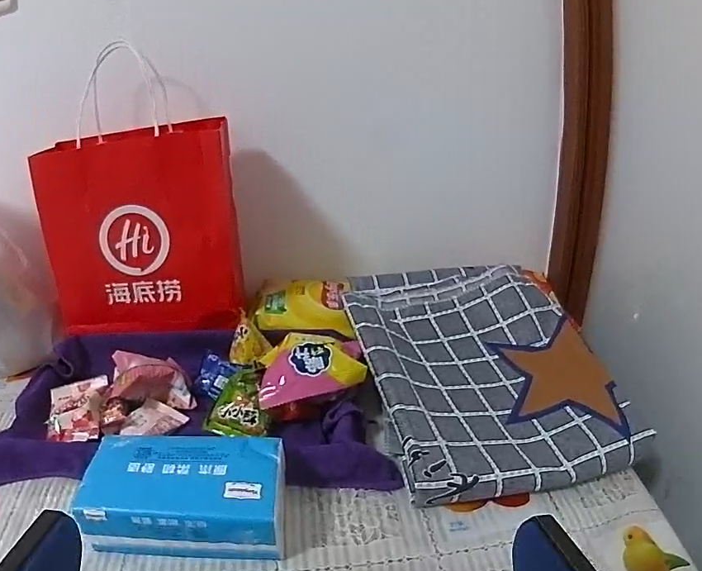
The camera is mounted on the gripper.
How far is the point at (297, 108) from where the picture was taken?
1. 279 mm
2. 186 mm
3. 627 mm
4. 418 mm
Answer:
3.
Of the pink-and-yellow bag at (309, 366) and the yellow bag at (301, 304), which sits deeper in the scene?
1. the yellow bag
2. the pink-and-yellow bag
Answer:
1.
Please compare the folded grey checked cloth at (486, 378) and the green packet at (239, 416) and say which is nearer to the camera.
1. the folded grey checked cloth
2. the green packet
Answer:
2.
